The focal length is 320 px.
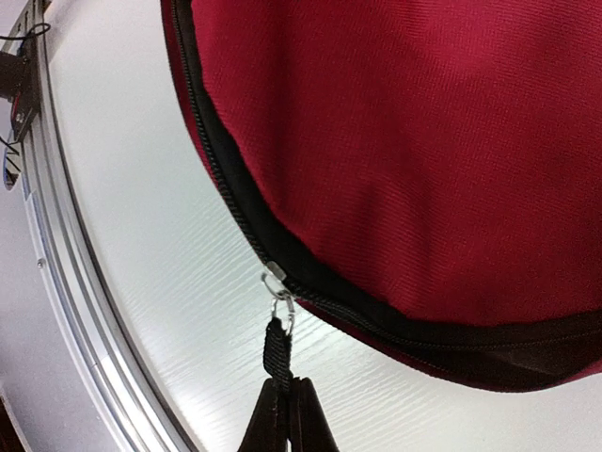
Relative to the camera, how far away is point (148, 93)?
0.743 feet

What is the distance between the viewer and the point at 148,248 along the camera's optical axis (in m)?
0.223

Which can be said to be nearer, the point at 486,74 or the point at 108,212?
the point at 486,74

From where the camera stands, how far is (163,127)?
0.715 ft

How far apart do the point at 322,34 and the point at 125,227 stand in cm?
20.3

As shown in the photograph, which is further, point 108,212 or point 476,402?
point 108,212

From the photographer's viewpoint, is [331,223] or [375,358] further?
[375,358]

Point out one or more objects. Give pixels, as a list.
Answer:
- metal slider [275, 273]

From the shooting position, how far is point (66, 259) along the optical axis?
25.3cm

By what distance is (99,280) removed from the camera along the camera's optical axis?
24.8 cm

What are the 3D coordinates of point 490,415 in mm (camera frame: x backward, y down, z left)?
(-135, 104, -108)

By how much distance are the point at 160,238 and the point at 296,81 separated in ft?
0.507

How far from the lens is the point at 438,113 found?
10.9cm

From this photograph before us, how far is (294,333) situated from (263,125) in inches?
4.65

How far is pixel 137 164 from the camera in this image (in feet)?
0.748

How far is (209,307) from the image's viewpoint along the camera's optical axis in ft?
0.661

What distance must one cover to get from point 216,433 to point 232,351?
0.075 m

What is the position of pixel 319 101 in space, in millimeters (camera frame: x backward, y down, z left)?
(-116, -47, -9)
